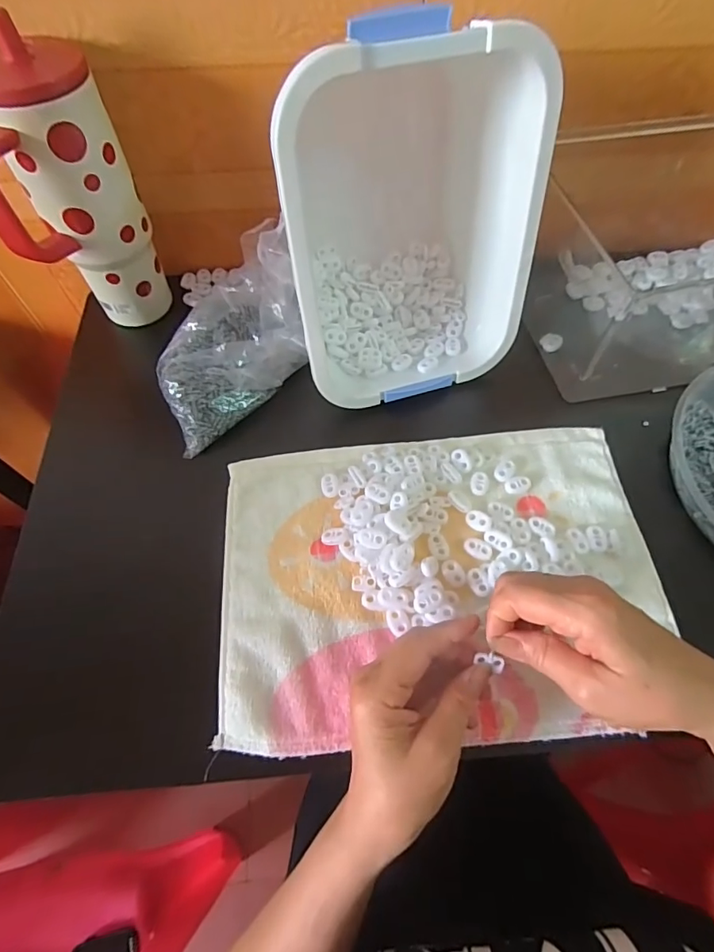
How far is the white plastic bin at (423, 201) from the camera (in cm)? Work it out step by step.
Opposite edges: (355, 17), (355, 408)
True span: about 32.8 cm
Span in the image = 408 - 17 = 391 px
Focal length: about 480 px
Distance = focal length * true span / span in the image = 480 * 32.8 / 391 = 40.3 cm
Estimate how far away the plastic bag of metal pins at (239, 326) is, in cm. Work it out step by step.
Opposite edges: (282, 222), (187, 457)
True span: about 22.0 cm
Span in the image = sqrt((282 - 187)^2 + (457 - 222)^2) = 253 px
Distance = focal length * true span / span in the image = 480 * 22.0 / 253 = 41.7 cm
